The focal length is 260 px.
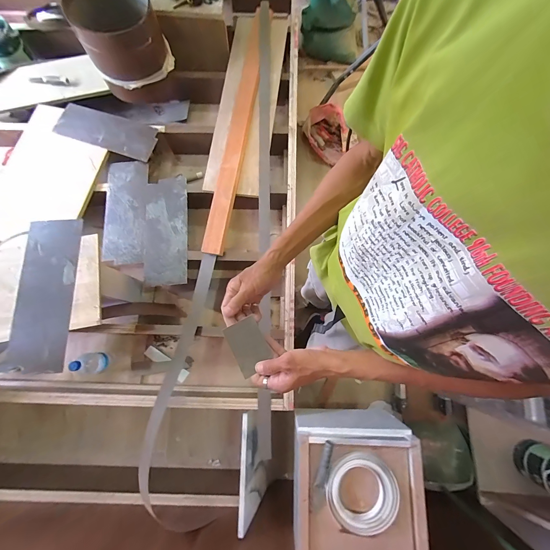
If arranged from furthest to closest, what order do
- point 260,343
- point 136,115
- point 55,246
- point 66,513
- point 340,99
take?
point 340,99 > point 136,115 > point 66,513 > point 55,246 > point 260,343

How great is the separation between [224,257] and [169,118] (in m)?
0.828

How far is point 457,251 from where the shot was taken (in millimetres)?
203

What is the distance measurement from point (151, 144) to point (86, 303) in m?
0.739

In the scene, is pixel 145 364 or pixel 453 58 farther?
pixel 145 364

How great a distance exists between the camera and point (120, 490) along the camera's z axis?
1085mm

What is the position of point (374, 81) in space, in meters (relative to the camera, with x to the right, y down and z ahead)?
(0.109, -0.212, 0.284)

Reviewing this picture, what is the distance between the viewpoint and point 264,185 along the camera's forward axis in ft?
3.945

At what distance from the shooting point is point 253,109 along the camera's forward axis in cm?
116.6

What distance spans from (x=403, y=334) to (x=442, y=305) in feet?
0.229

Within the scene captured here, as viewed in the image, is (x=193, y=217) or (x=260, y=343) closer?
(x=260, y=343)

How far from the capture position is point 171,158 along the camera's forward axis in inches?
50.29

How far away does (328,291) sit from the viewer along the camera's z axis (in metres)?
0.543

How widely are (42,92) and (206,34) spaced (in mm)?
742

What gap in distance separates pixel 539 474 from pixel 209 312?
1.473 m

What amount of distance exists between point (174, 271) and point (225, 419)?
2.713 feet

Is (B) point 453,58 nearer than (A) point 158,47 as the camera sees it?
Yes

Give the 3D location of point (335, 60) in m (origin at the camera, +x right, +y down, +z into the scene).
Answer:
(0.381, -1.346, 1.629)

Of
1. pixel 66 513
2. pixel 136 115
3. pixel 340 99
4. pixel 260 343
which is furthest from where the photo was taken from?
pixel 340 99

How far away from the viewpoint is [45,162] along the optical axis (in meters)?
1.212

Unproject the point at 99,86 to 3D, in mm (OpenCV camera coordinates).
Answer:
(-770, -825, 1137)

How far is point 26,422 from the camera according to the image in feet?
3.622

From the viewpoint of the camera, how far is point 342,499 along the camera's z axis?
0.738 m
